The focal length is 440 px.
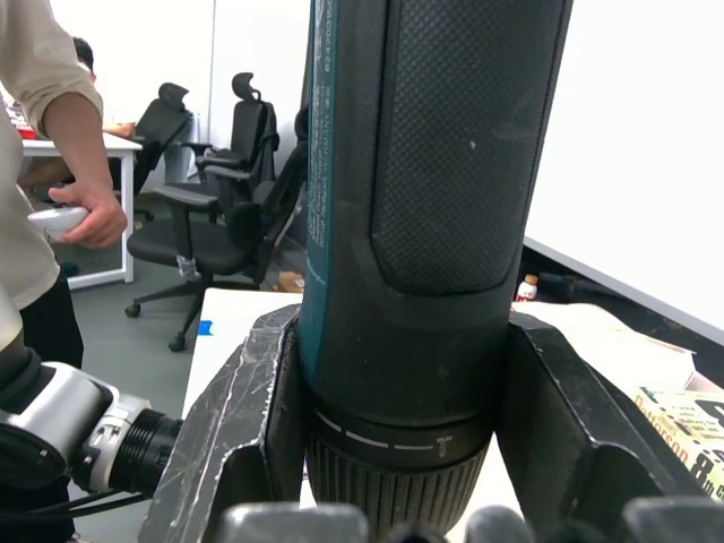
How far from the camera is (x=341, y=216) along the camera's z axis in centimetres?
6.3

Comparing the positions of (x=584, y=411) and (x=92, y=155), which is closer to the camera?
(x=584, y=411)

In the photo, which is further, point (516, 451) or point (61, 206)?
point (61, 206)

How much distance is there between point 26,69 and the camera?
2.065ft

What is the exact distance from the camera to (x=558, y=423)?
6.3 centimetres

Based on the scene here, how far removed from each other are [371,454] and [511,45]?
0.215 feet

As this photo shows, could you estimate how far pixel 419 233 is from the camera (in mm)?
61

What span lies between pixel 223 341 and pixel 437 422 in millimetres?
550

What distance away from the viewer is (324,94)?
6.2cm

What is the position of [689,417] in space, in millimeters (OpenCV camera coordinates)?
(386, 176, 523)

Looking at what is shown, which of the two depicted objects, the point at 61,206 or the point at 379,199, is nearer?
the point at 379,199

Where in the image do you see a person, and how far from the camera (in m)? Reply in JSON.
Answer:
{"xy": [82, 141], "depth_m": 0.661}

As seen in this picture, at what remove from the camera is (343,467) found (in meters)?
0.08

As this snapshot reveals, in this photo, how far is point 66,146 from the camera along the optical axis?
658 millimetres

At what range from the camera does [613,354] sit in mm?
675

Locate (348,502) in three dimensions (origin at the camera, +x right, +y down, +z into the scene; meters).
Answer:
(-0.003, 0.044, 0.083)

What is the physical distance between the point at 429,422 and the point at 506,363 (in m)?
0.02
